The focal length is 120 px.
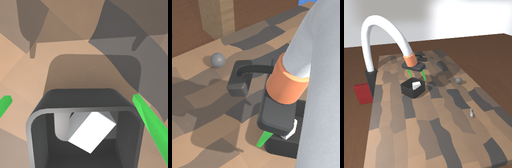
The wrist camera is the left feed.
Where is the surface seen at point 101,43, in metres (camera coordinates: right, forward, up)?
(0.021, 0.146, 0.050)

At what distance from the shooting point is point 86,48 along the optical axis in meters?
0.146

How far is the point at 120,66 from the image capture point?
0.156 meters

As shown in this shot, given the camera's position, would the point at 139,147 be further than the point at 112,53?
No

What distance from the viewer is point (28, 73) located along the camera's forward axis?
0.485 feet

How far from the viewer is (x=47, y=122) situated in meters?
0.164

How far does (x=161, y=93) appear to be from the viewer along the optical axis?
0.563 feet

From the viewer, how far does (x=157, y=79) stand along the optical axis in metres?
0.165

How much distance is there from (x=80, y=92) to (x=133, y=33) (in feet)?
0.320

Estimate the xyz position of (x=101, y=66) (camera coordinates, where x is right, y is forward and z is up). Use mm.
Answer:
(23, 153, 23)

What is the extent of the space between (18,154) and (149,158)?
0.212 metres

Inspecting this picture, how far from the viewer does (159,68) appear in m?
0.161

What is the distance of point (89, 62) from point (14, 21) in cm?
9.6

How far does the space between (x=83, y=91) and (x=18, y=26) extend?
0.104 metres

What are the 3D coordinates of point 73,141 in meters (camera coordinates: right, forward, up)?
(-0.011, 0.124, -0.060)

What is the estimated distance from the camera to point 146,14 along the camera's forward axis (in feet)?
0.465

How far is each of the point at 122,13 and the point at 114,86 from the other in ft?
0.298

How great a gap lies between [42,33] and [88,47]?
0.056m

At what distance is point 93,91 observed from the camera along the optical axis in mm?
149
